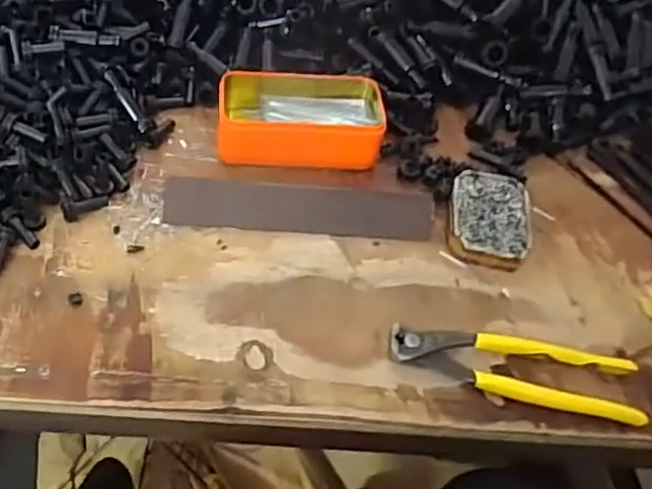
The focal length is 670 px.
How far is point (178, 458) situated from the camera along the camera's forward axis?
1.11 meters

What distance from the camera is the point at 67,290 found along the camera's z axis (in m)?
0.48

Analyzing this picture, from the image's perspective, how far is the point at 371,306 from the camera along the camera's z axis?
1.737ft

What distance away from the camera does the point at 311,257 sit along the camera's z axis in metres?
0.54

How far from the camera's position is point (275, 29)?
650mm

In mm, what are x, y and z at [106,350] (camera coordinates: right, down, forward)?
(-155, 75, 460)

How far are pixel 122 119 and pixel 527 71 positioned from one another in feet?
1.36

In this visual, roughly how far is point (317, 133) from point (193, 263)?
16.3 cm

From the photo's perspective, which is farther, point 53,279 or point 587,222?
point 587,222

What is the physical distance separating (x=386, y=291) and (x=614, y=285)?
177 mm

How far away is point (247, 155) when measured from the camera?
0.58m

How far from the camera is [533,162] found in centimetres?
63.9

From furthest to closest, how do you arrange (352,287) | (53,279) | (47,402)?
(352,287)
(53,279)
(47,402)

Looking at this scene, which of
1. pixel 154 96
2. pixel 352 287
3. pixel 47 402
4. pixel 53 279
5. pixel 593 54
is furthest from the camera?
pixel 593 54

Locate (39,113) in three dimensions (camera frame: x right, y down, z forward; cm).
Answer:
(-24.3, -11.1, 53.1)

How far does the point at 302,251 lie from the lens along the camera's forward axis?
0.55 meters

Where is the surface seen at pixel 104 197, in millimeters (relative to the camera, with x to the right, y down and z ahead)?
(-182, -38, 530)

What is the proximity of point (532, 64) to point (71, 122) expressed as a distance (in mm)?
461

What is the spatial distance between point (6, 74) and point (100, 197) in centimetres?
14.2

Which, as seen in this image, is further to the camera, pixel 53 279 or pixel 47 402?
pixel 53 279

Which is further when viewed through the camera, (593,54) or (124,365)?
(593,54)

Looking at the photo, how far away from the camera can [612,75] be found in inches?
26.99

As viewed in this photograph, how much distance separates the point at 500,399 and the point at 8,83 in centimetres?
45.7
